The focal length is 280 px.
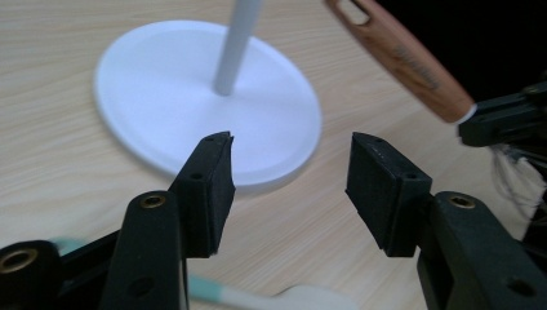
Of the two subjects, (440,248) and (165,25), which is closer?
(440,248)

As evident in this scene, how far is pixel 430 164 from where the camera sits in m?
0.333

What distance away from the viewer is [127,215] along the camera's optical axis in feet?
0.221

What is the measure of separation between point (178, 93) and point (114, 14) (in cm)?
13.1

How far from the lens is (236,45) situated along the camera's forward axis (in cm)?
22.3

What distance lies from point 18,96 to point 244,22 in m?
0.174

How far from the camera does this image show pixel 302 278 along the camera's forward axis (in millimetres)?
199

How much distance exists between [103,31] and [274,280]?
0.275 m

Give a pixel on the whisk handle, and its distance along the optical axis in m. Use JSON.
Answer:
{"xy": [401, 58], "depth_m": 0.168}

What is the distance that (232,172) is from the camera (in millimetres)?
217

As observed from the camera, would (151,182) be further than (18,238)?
Yes

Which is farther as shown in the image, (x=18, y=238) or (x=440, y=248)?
(x=18, y=238)

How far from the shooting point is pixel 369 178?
91 millimetres

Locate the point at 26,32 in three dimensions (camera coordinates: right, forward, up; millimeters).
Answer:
(-209, 237, 104)

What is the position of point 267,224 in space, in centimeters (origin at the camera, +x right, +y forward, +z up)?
(-0.3, 21.4, -5.3)

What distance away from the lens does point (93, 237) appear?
0.169m

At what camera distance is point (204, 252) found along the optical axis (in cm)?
8.2

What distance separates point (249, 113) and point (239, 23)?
0.256 ft
